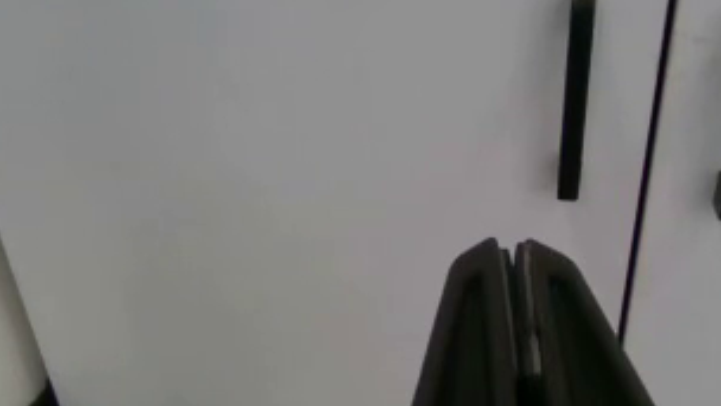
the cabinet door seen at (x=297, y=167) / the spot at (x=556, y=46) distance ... 16 cm
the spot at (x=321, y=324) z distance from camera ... 51 cm
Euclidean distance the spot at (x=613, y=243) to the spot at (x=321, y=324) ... 19 cm
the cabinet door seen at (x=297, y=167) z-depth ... 46 cm
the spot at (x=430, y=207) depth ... 46 cm
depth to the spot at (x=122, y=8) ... 44 cm
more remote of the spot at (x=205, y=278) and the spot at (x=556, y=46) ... the spot at (x=205, y=278)
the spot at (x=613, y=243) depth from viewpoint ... 44 cm
